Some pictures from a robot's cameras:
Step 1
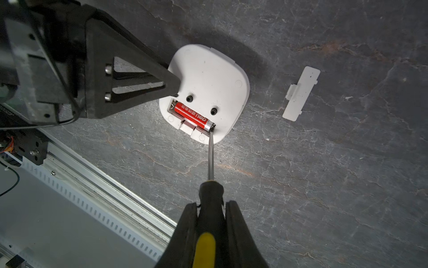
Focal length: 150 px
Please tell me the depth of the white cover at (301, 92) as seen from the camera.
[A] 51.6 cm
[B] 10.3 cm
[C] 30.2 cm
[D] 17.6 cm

D

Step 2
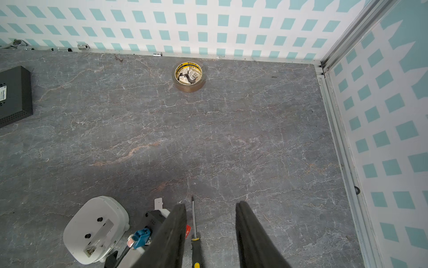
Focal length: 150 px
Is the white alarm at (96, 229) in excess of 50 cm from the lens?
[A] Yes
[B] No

B

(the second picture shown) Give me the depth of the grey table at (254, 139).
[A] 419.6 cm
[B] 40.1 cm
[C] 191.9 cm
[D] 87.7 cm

B

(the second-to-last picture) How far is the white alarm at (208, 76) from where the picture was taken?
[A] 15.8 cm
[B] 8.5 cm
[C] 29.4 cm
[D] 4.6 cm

A

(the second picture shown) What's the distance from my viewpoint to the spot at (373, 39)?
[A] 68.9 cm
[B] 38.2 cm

B

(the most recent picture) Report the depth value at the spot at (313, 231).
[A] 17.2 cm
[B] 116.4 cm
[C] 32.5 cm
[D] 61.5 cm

C

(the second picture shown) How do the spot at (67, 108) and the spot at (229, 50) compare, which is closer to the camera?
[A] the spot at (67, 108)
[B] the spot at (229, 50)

A

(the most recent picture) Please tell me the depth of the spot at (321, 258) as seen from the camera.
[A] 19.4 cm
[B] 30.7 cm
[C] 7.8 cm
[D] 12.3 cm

B

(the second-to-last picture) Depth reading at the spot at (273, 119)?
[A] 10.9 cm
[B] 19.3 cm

B

